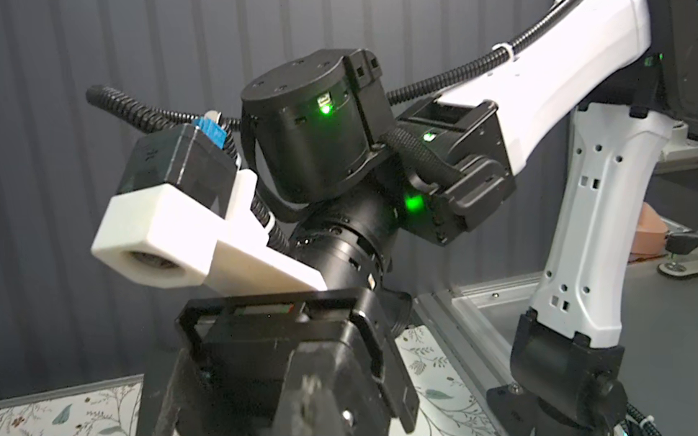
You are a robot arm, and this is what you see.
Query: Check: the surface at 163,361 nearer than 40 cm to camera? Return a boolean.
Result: true
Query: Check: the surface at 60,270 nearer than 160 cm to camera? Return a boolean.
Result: true
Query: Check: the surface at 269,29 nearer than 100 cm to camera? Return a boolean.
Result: true
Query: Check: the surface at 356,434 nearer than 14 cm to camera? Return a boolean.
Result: false
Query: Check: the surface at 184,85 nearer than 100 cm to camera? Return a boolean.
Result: true
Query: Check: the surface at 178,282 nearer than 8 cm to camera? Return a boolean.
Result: false
